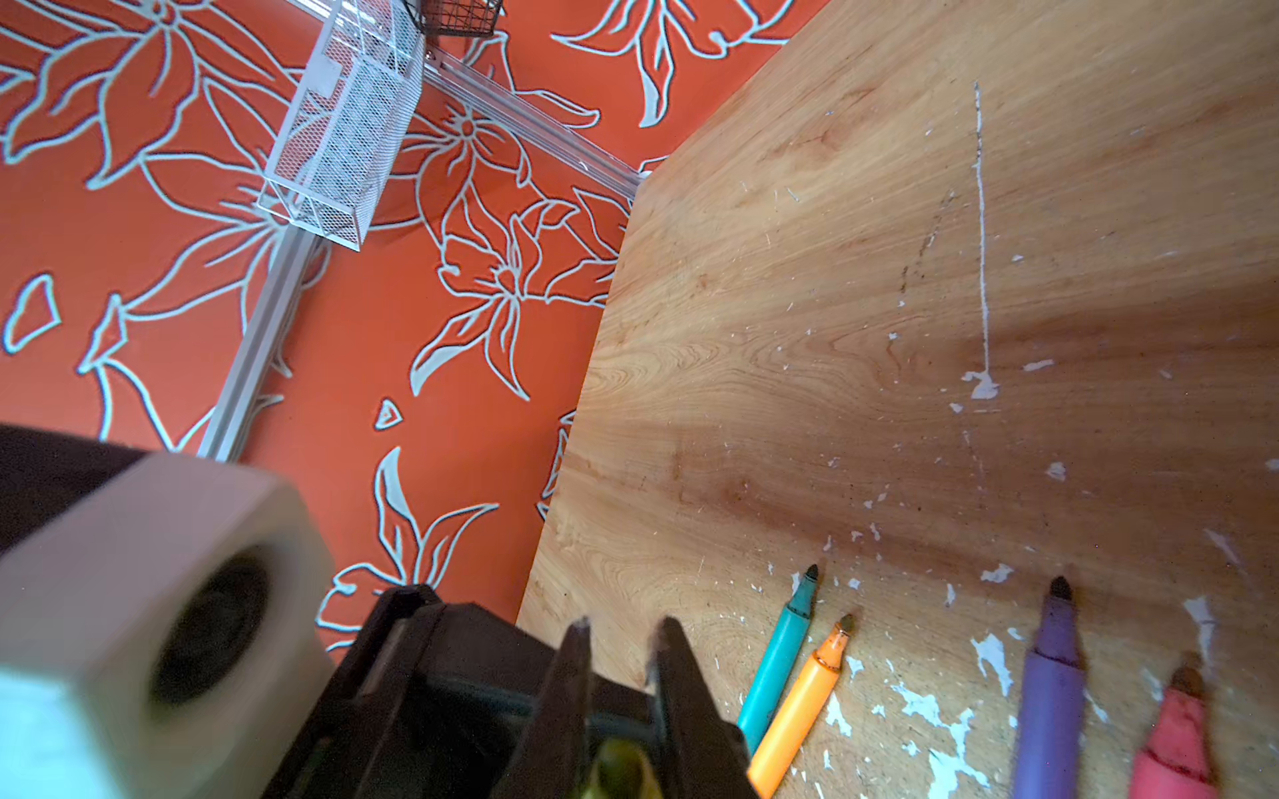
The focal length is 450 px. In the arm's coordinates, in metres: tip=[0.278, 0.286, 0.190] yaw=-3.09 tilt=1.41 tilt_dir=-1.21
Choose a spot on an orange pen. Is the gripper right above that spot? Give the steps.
Orange pen: pixel (819, 675)
Spot straight below the gripper: (619, 642)
Gap right in the picture ≈ -0.085 m, after correcting for the viewing angle (in raw pixels, the point is right of the landing spot)
Gap up in the picture ≈ 0.025 m, after correcting for the viewing angle (in raw pixels, the point is below the landing spot)
Picture right, in the arm's axes = (cos(yaw), sin(yaw)) = (cos(-3.09), sin(-3.09)) = (-0.999, -0.052)
Picture up, in the arm's axes = (-sin(yaw), cos(yaw)) = (0.052, -0.999)
Move = gap right * picture right + gap up * picture up = -0.085 * (-0.999, -0.052) + 0.025 * (0.052, -0.999) = (0.086, -0.021) m
New position = tip + move = (0.278, 0.286) + (0.086, -0.021) = (0.364, 0.265) m
Distance to move = sqrt(0.086^2 + (-0.021)^2) = 0.089 m
Lined up (within 0.02 m)? 0.089 >= 0.02, so no
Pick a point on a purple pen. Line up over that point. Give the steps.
Purple pen: pixel (1050, 720)
Spot straight below the gripper: (619, 642)
Gap right in the picture ≈ 0.003 m
Gap up in the picture ≈ -0.003 m
Picture right, in the arm's axes = (cos(yaw), sin(yaw)) = (cos(-3.09), sin(-3.09)) = (-0.999, -0.052)
Picture up, in the arm's axes = (-sin(yaw), cos(yaw)) = (0.052, -0.999)
Move = gap right * picture right + gap up * picture up = 0.003 * (-0.999, -0.052) + (-0.003) * (0.052, -0.999) = (-0.003, 0.003) m
New position = tip + move = (0.278, 0.286) + (-0.003, 0.003) = (0.275, 0.289) m
Distance to move = sqrt((-0.003)^2 + 0.003^2) = 0.004 m
Lined up already (within 0.02 m)? 0.004 < 0.02, so yes
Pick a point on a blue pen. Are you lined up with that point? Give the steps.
Blue pen: pixel (797, 614)
Spot straight below the gripper: (619, 642)
Gap right in the picture ≈ -0.089 m, after correcting for the viewing angle (in raw pixels, the point is right of the landing spot)
Gap up in the picture ≈ 0.054 m
Picture right, in the arm's axes = (cos(yaw), sin(yaw)) = (cos(-3.09), sin(-3.09)) = (-0.999, -0.052)
Picture up, in the arm's axes = (-sin(yaw), cos(yaw)) = (0.052, -0.999)
Move = gap right * picture right + gap up * picture up = -0.089 * (-0.999, -0.052) + 0.054 * (0.052, -0.999) = (0.092, -0.049) m
New position = tip + move = (0.278, 0.286) + (0.092, -0.049) = (0.370, 0.237) m
Distance to move = sqrt(0.092^2 + (-0.049)^2) = 0.104 m
Lined up (within 0.02 m)? 0.104 >= 0.02, so no
